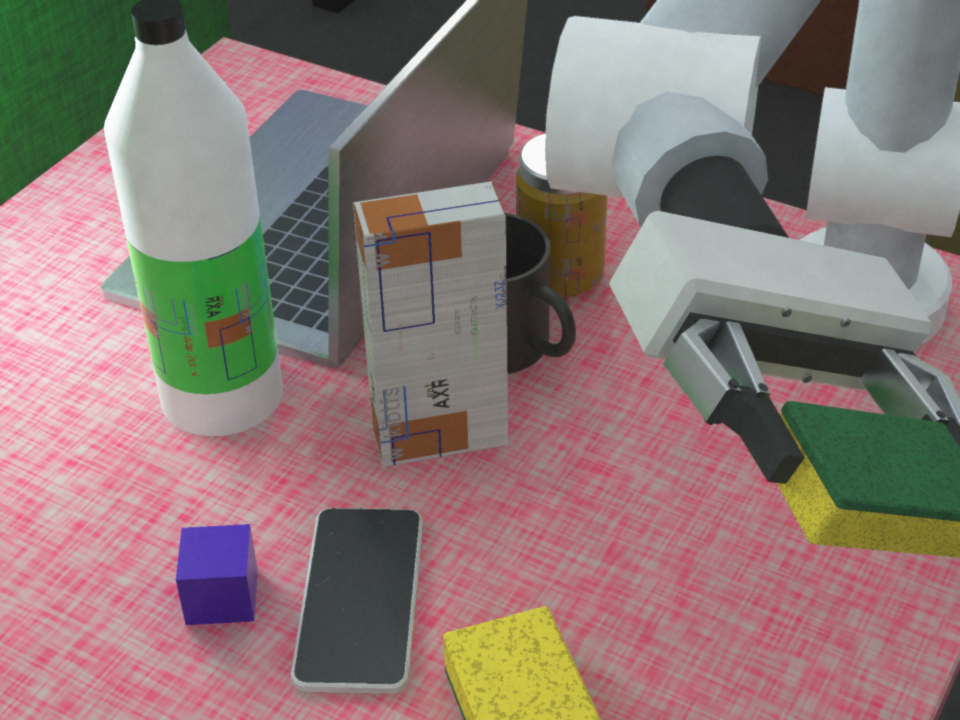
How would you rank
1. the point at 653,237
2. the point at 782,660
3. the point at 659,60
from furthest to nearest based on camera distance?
the point at 782,660, the point at 659,60, the point at 653,237

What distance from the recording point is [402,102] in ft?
3.66

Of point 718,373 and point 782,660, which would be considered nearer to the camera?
point 718,373

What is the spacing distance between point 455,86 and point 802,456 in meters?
0.62

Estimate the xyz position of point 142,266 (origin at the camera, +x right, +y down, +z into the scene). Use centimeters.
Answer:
(-21.9, -6.1, 104.9)

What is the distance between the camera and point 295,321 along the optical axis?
3.957 feet

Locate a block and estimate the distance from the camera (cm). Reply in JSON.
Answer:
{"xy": [217, 574], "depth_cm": 98.2}

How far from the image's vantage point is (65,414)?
1154 mm

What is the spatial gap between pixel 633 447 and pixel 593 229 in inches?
7.07

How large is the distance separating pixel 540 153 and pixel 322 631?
0.40 meters

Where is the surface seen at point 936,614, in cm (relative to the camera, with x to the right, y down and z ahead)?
(28.3, 15.8, 100.3)

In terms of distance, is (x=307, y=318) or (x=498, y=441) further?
(x=307, y=318)

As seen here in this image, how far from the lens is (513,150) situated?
139.2cm

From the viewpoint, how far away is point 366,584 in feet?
3.34

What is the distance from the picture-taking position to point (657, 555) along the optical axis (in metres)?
1.04

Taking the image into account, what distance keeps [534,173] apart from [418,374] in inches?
7.88

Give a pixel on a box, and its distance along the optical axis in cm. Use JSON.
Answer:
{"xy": [435, 321], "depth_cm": 103.3}

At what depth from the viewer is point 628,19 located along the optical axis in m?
3.43

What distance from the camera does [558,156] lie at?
84.7cm
